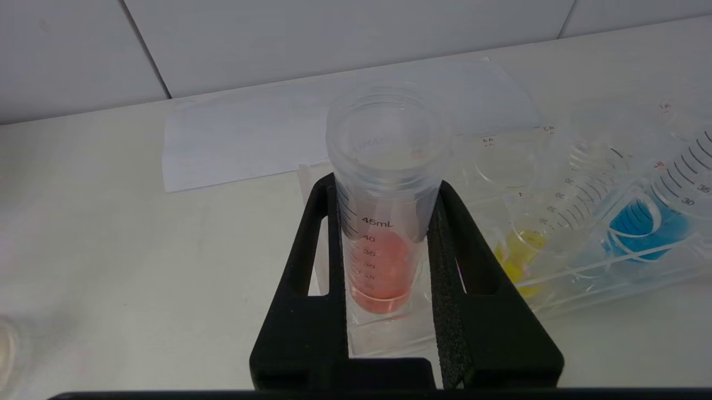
the white paper sheet at <250, 133> distance to camera = 28.9 cm
the spot at <352, 64> distance to camera = 34.3 cm
the spot at <374, 62> distance to camera = 34.7 cm
the spot at <446, 220> distance to camera = 10.4 cm
the spot at <283, 71> distance to camera = 33.2 cm
the spot at <159, 63> distance to camera = 29.9 cm
closer: the spot at <228, 25> or the spot at <261, 225> = the spot at <261, 225>
3D distance between the white paper sheet at <250, 133> and the spot at <374, 62> = 14.3 cm
